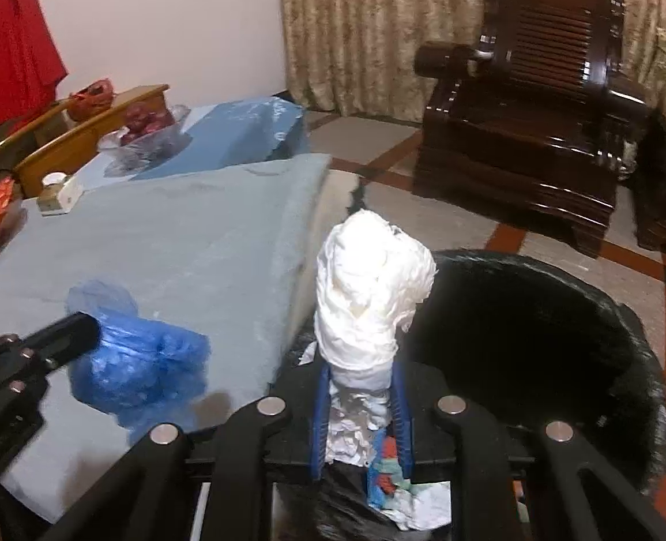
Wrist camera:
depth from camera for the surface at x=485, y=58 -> From the lens, the surface at x=485, y=58 is about 133.1 cm away.
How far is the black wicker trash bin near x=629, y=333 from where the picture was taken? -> By my estimate, the black wicker trash bin near x=629, y=333 is 24.0 cm from the camera.
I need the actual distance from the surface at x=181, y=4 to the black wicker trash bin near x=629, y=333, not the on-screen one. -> Straight-line distance, the surface at x=181, y=4 to the black wicker trash bin near x=629, y=333: 242.7 cm.
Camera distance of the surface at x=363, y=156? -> The picture puts the surface at x=363, y=156 at a depth of 177.4 cm.
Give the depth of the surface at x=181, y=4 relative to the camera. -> The range from the camera to the surface at x=181, y=4 is 154.6 cm.
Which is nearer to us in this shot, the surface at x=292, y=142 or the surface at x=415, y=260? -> When the surface at x=292, y=142 and the surface at x=415, y=260 are compared by distance to the camera, the closer is the surface at x=415, y=260.
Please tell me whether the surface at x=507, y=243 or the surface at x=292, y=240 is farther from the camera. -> For the surface at x=507, y=243 versus the surface at x=292, y=240, the deeper object is the surface at x=507, y=243.
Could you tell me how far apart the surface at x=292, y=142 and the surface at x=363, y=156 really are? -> Measured in 3D, the distance from the surface at x=292, y=142 to the surface at x=363, y=156 is 76.8 cm.
